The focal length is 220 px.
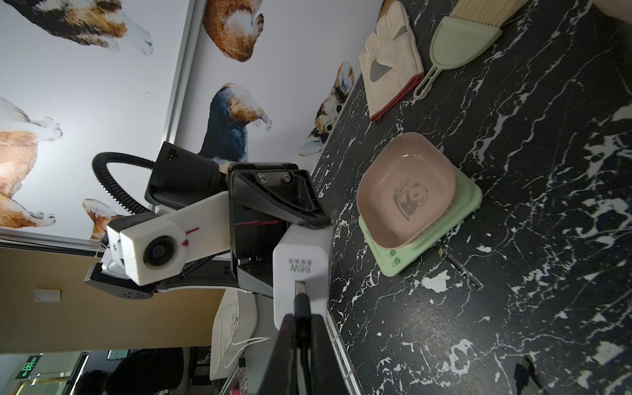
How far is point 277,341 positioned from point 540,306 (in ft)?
0.956

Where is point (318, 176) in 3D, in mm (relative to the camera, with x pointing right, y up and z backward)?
(36, 68, -671)

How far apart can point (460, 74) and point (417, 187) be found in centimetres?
18.8

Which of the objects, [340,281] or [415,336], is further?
[340,281]

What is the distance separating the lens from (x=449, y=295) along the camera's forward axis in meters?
0.295

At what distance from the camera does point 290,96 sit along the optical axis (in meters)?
0.653

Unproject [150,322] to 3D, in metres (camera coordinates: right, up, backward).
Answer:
(-0.787, -0.573, -1.114)

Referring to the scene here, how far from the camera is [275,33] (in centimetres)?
57.1

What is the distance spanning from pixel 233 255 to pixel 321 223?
0.102 m

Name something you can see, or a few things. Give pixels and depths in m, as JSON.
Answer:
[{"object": "white charger", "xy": [300, 270], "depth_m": 0.106}, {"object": "loose dish", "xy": [407, 191], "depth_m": 0.345}, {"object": "table", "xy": [513, 308], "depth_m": 0.239}, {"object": "electronic scale", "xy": [410, 256], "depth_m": 0.331}, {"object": "USB plug", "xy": [303, 303], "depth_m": 0.094}]

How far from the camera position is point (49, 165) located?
0.565 meters

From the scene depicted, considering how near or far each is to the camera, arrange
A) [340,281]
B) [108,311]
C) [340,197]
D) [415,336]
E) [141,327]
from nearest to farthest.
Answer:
[415,336] < [340,281] < [340,197] < [108,311] < [141,327]

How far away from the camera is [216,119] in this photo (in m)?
0.627

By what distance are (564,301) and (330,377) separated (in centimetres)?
28.4

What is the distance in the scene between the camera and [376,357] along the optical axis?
36.6 centimetres

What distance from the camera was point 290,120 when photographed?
0.685 metres

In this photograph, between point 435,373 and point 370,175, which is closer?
point 435,373

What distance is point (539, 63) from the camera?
268mm
